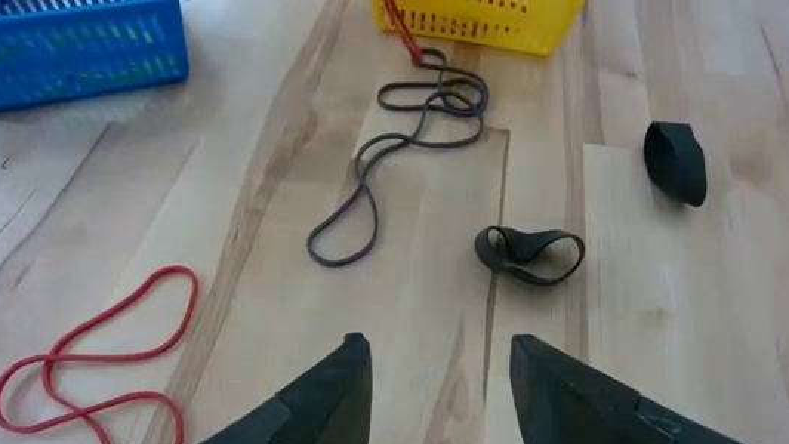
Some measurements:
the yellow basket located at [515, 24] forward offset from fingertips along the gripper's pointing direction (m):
0.245
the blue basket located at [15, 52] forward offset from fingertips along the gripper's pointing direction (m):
0.174
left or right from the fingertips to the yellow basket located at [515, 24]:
right
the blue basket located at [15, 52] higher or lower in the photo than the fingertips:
higher
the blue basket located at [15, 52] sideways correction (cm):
21.1 left
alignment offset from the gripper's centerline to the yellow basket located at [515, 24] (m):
0.064 right; 0.100 up
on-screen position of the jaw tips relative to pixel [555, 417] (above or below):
above
